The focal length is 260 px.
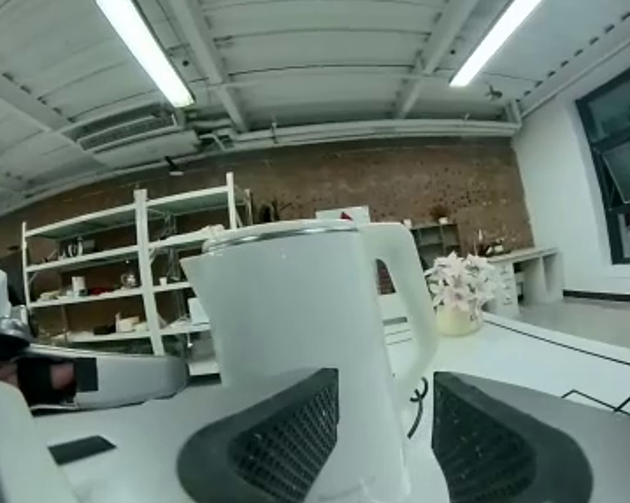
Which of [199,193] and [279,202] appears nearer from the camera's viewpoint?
[199,193]

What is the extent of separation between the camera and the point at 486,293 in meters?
0.48

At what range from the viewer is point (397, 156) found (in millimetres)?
3169

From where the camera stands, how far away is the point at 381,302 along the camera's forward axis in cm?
102.5

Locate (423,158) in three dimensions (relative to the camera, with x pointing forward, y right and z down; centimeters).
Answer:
(315.5, 139.0, -123.8)

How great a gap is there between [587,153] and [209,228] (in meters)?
4.38

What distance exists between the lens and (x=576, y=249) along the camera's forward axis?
7.549 ft

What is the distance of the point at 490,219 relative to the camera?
3.05 metres

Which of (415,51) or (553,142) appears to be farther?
(553,142)

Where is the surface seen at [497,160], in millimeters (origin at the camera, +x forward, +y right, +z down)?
(3111, 2584, -1345)

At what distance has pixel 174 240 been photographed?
8.615 ft

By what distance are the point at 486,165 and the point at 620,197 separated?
1.83 m

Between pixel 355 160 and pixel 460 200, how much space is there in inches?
58.76

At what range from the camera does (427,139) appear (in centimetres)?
317.0

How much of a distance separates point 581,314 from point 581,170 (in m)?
1.73

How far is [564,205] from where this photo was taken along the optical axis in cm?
240.3

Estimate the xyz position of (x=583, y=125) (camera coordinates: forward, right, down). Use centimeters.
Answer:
(200.7, 321.6, -160.0)

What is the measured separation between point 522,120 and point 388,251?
4294 mm

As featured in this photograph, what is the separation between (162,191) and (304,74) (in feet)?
7.42

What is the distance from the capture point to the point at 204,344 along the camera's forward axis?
10.045 feet

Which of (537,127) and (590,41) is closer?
(590,41)
